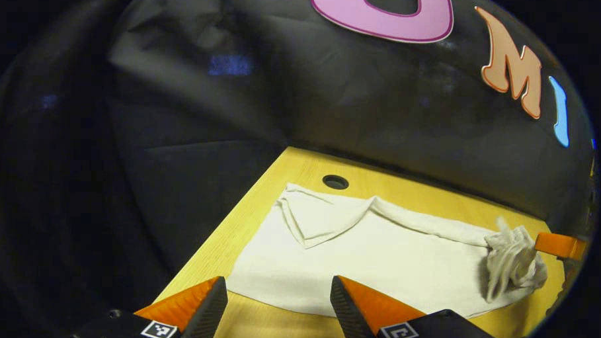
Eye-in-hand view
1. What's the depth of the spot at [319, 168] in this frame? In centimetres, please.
I'd say 49.0 centimetres.
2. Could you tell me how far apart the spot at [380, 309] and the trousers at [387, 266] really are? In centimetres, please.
approx 17.8 centimetres
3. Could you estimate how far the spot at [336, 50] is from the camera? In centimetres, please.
The spot at [336, 50] sits about 35.5 centimetres away.
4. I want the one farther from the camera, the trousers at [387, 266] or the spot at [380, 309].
The trousers at [387, 266], I'd say.
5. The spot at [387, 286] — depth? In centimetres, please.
I'd estimate 20.8 centimetres.
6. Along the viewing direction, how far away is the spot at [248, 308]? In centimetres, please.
Approximately 17.0 centimetres.
